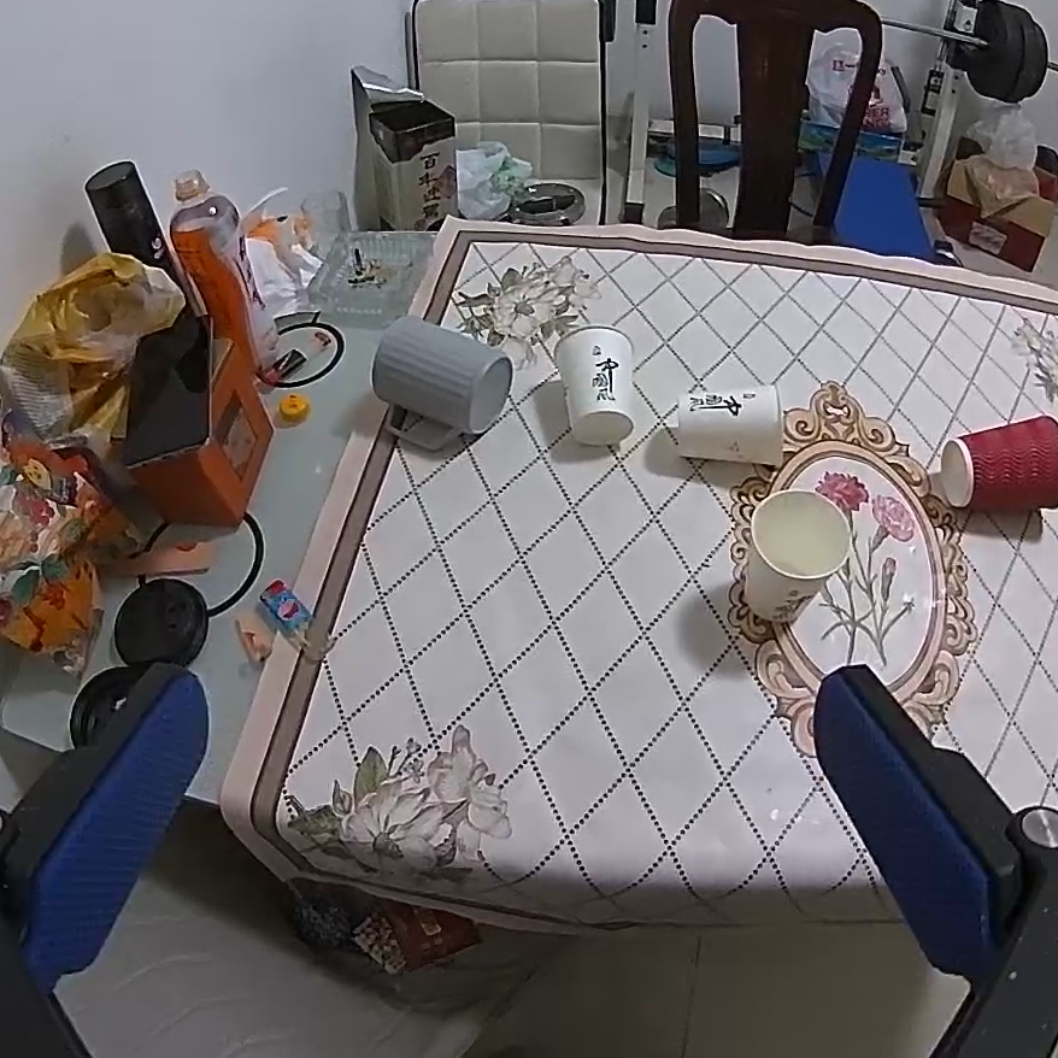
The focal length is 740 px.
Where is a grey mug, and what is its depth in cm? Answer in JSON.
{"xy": [442, 383], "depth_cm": 62.7}
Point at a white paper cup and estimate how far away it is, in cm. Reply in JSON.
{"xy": [798, 536], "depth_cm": 50.0}
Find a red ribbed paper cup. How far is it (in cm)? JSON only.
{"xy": [1012, 465], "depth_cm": 53.1}
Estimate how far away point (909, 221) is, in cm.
172.8
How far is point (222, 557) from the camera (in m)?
0.612
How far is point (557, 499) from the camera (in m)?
0.624
